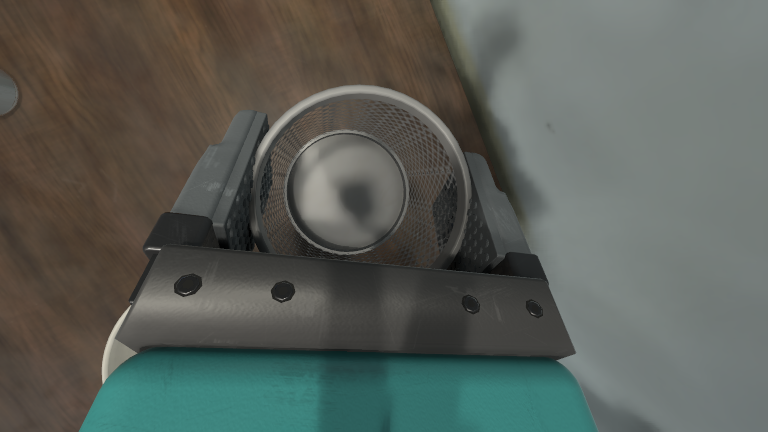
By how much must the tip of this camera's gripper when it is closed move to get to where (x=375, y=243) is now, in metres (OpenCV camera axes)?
(0.003, 0.040, 0.071)

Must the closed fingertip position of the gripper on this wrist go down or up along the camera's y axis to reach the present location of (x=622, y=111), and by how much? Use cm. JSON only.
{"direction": "up", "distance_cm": 4.0}

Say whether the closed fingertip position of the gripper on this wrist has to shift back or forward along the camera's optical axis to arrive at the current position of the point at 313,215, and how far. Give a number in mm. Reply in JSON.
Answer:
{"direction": "forward", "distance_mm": 65}

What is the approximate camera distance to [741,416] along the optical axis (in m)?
0.190

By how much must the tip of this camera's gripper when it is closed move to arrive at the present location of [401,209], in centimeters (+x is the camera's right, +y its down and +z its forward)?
(2.1, 1.7, 7.5)

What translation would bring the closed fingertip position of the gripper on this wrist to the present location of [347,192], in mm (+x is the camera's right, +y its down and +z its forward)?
(-16, 6, 67)

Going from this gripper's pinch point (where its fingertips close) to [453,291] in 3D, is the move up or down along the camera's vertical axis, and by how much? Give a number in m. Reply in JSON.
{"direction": "down", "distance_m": 0.040}

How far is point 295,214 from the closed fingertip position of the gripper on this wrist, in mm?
82

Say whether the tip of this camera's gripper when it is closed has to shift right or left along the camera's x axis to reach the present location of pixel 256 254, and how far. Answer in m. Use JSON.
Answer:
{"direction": "left", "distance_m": 0.019}

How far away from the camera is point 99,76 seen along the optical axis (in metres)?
0.230

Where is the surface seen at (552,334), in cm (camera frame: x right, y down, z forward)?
(4.1, 2.9, 7.0)

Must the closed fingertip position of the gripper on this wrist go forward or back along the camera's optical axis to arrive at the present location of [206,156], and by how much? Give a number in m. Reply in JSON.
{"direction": "back", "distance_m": 0.043}

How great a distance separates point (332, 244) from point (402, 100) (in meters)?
0.121

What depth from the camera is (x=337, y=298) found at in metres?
0.062

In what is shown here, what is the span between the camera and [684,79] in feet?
0.451

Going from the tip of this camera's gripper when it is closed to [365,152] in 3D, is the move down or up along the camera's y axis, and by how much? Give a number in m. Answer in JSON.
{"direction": "up", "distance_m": 0.021}

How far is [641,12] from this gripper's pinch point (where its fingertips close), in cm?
15.5

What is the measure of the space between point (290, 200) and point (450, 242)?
116mm

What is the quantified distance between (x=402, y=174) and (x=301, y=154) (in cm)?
6.8

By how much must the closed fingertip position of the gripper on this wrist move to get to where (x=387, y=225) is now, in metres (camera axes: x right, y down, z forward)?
(0.011, 0.028, 0.076)
